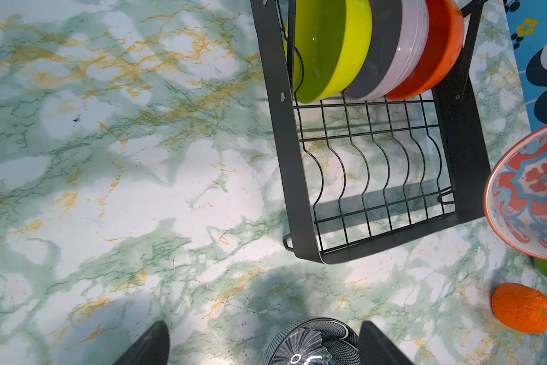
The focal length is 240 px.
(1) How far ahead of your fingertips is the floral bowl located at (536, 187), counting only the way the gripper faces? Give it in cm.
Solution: around 15.2 centimetres
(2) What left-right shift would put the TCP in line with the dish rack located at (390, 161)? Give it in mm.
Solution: 194 millimetres right
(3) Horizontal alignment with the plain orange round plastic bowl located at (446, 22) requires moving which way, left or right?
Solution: right
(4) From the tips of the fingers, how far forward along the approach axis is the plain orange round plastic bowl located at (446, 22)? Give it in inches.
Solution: around 9.3 inches
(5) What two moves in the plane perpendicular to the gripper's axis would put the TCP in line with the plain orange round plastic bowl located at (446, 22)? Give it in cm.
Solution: 19.6 centimetres right, then 13.1 centimetres up
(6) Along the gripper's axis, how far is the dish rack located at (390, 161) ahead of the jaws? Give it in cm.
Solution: around 27.4 centimetres
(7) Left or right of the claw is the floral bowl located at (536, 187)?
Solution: right
